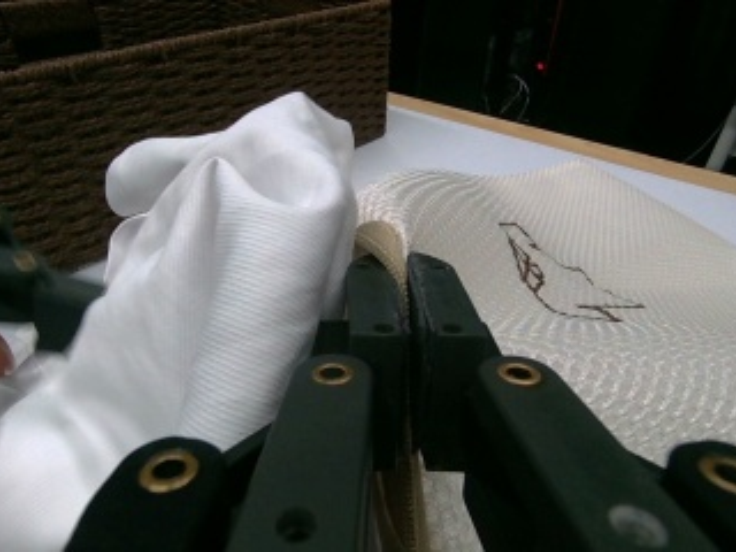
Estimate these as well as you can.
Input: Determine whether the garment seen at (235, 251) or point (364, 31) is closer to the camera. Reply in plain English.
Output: Pretty sure it's the garment seen at (235, 251).
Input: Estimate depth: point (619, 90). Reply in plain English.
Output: Somewhere near 151.3cm.
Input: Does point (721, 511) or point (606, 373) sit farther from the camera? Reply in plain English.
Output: Probably point (606, 373).
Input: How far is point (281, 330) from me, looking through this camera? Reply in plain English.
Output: Looks like 9.1cm.
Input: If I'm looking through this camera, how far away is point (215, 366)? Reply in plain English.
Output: Its depth is about 8.9cm.
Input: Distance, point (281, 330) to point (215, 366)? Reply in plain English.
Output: Just about 1.4cm.
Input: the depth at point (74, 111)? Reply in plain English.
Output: Point (74, 111) sits about 27.2cm away.
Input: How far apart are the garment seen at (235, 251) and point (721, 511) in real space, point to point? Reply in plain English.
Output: approx 7.9cm
